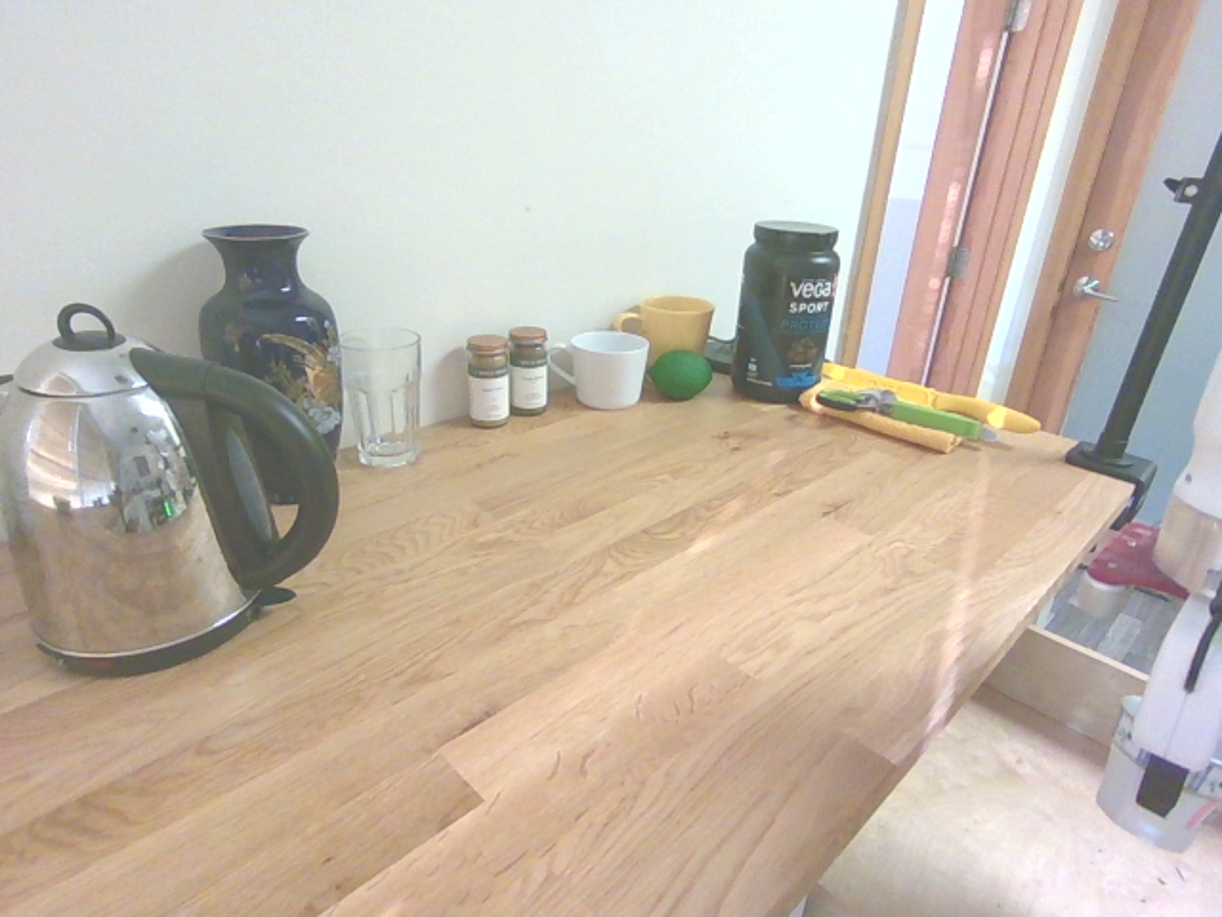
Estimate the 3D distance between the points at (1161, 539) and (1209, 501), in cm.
4.5
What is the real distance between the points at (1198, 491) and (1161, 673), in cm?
10.6
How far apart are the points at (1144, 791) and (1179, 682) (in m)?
0.17
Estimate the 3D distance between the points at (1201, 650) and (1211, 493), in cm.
9.3
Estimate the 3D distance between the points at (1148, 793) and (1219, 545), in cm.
20.2
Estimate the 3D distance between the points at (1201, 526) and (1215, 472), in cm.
3.1
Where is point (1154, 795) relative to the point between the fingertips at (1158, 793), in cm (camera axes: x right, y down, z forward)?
-0.6, -0.1, -0.5
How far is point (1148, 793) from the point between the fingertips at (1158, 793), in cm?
0.9
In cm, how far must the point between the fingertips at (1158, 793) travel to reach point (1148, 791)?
1.0
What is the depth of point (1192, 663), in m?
0.38
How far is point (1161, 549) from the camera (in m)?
0.45
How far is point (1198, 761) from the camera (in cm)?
39.3
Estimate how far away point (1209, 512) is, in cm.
41.9
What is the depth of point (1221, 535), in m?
0.41
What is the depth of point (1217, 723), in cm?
38.4
